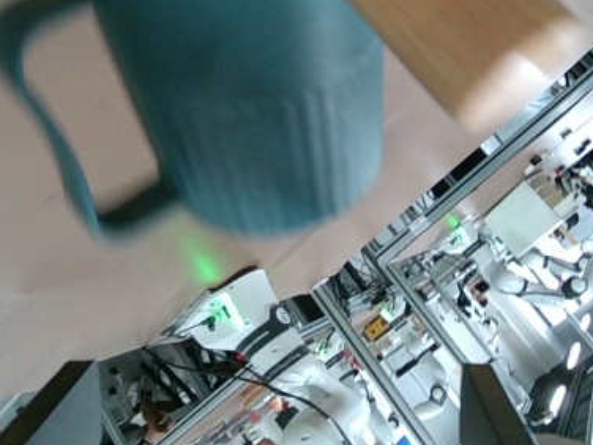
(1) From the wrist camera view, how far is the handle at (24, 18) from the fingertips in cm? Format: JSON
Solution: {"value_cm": 11.7}
